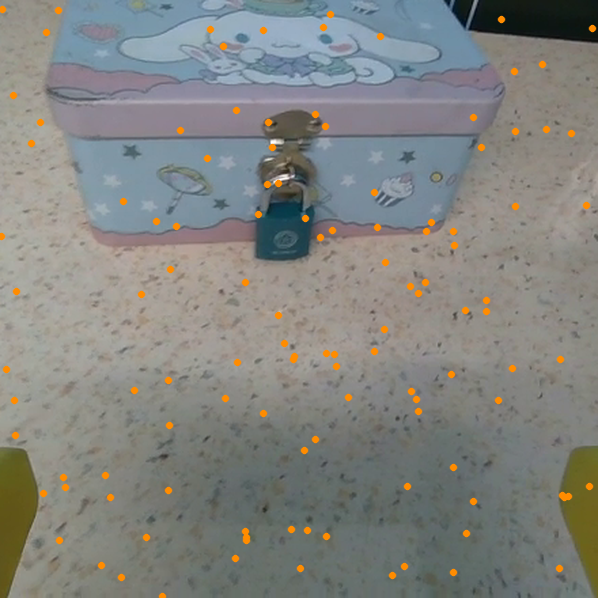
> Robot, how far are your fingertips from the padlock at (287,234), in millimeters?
That's about 143 mm.
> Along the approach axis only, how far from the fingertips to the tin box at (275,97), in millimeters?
Estimated 133 mm.
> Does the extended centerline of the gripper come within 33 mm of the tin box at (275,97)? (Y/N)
N
